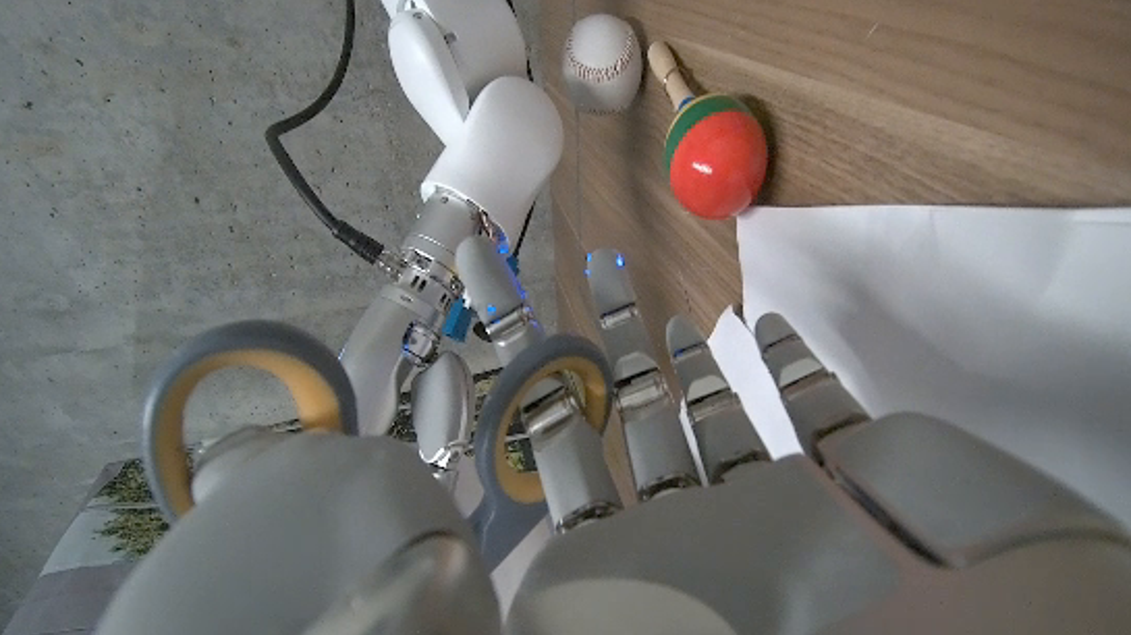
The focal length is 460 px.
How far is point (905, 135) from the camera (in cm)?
18.4
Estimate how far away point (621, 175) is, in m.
0.506
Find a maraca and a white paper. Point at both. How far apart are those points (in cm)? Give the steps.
Maraca: pixel (714, 146), depth ≈ 24.0 cm
White paper: pixel (1069, 328), depth ≈ 14.0 cm
Offset across the image ≈ 12.7 cm
Depth offset = 24.0 - 14.0 = 10.0 cm
Straight-line distance = √(offset across the image² + depth offset²) = √(12.7² + 10.0²) = 16.2 cm
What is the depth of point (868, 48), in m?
0.194
